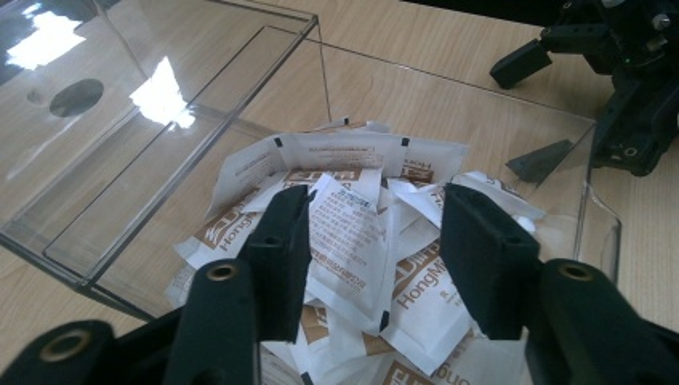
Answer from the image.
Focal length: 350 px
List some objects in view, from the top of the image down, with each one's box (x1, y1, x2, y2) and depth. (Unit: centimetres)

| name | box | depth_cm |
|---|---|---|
| white paper packet | [336, 120, 391, 133] | 19.0 |
| white paper packet | [274, 133, 408, 176] | 19.0 |
| white paper packet | [400, 138, 469, 184] | 19.1 |
| white paper packet | [207, 138, 288, 218] | 18.1 |
| white paper packet | [242, 168, 381, 212] | 18.3 |
| white paper packet | [175, 173, 280, 270] | 17.4 |
| white paper packet | [306, 175, 396, 335] | 14.2 |
| white paper packet | [381, 242, 472, 374] | 13.7 |
| white paper packet | [165, 265, 195, 310] | 17.6 |
| white paper packet | [288, 306, 375, 385] | 14.3 |
| white paper packet | [327, 310, 394, 364] | 13.7 |
| white paper packet | [431, 334, 525, 385] | 13.3 |

